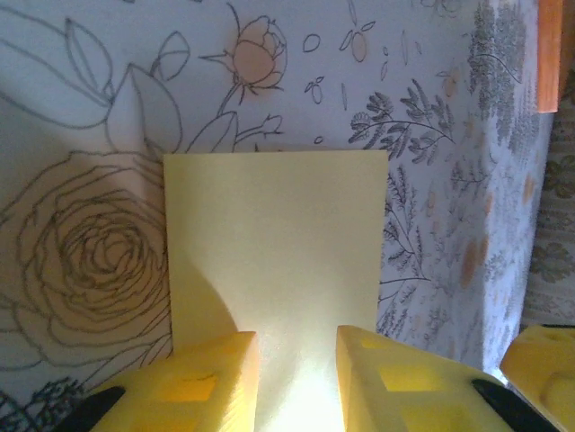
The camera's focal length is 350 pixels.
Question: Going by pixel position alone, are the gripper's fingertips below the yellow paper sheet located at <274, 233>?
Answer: yes

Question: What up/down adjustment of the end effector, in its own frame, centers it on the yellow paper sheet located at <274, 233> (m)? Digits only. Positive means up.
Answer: 0.024

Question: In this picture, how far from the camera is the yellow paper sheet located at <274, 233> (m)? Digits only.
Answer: 0.099

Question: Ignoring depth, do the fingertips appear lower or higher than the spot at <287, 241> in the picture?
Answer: lower

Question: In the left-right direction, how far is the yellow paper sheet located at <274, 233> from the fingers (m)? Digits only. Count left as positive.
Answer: 0.006

